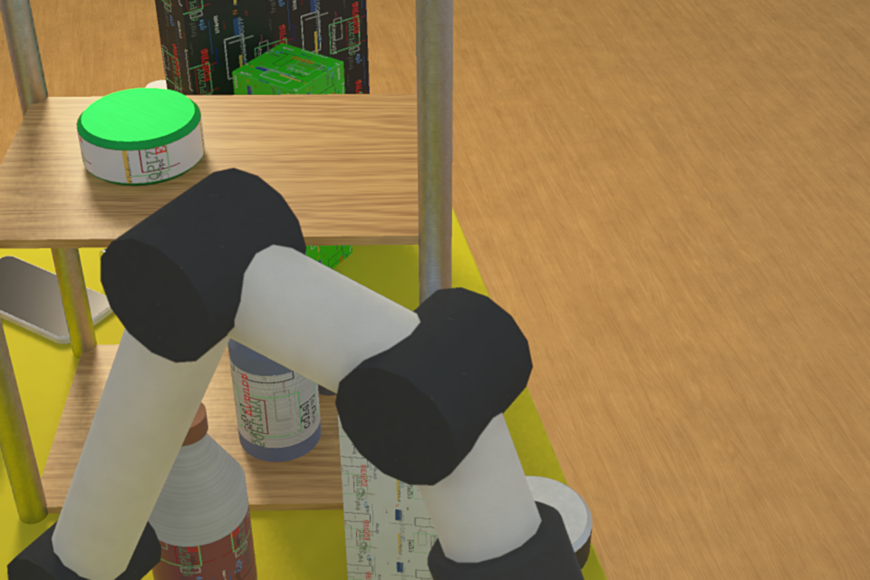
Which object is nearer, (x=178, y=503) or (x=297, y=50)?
(x=178, y=503)

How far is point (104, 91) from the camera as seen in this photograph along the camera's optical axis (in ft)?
9.824

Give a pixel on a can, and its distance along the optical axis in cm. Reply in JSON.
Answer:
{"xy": [140, 136], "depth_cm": 88.0}

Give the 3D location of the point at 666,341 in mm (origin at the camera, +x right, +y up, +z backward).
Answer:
(396, -88, -2246)

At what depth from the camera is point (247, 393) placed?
987 mm

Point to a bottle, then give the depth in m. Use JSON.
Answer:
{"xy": [204, 513], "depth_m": 0.794}

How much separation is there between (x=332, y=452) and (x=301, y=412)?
49 millimetres

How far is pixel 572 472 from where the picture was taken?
6.522 feet

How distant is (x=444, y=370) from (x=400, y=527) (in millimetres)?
399

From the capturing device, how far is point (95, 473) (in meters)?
0.618

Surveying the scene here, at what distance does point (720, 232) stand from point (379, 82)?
3.023 feet

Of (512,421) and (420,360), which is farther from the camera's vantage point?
(512,421)

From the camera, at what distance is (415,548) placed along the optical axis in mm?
885

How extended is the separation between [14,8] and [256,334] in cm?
54.1

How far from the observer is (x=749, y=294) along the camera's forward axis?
235.6 centimetres

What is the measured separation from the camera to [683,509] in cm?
192.4

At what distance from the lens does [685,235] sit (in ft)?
8.235

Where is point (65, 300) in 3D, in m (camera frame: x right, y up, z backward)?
(-0.310, -0.009, -1.101)
